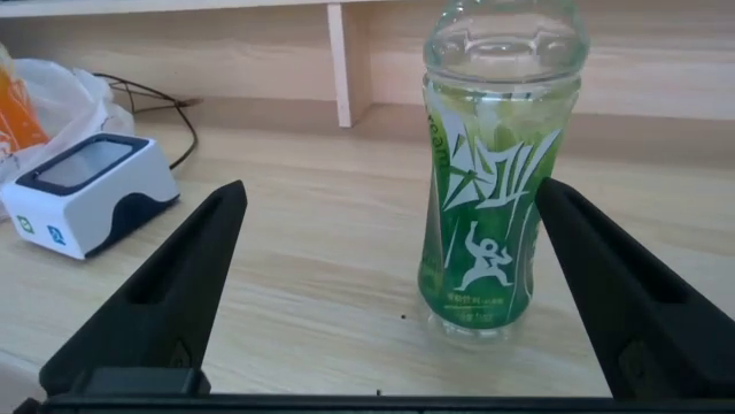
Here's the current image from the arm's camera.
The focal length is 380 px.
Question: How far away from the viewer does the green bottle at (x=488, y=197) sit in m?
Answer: It's roughly 0.161 meters from the lens.

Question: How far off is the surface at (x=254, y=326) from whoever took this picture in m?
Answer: Maybe 0.263 meters.

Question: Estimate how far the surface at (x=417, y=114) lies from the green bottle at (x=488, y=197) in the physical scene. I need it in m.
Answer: It comes to 0.402 meters.

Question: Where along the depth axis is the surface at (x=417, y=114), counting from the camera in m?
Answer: The depth is 0.542 meters.

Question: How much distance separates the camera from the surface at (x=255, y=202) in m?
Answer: It's 0.394 meters away.

